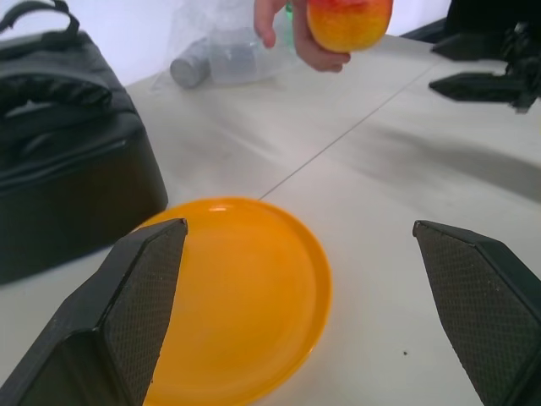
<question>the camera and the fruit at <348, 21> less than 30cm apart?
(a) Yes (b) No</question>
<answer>a</answer>
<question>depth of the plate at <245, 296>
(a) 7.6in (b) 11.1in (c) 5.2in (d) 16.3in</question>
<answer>b</answer>
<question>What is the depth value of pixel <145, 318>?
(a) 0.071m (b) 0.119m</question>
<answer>a</answer>
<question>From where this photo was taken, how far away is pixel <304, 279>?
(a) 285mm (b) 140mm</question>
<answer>a</answer>
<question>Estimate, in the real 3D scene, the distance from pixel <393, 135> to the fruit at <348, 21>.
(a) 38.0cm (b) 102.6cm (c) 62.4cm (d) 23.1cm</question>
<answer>d</answer>
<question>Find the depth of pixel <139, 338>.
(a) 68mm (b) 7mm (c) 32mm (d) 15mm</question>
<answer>a</answer>
